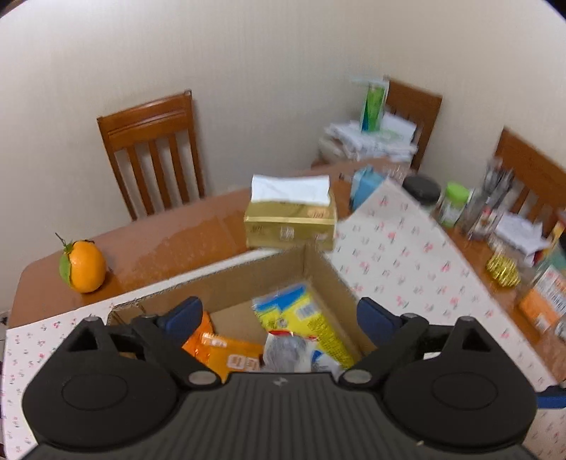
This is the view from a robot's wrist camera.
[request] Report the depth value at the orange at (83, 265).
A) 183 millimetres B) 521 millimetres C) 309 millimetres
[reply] C
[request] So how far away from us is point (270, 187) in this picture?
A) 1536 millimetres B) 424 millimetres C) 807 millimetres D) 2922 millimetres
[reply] B
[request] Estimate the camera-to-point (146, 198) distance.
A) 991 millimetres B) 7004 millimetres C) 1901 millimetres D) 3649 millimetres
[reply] A
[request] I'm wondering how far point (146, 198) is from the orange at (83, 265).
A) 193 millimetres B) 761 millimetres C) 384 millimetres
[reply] B
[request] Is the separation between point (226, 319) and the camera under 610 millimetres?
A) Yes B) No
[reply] A
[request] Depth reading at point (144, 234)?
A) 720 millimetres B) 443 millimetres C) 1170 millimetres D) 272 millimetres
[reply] B
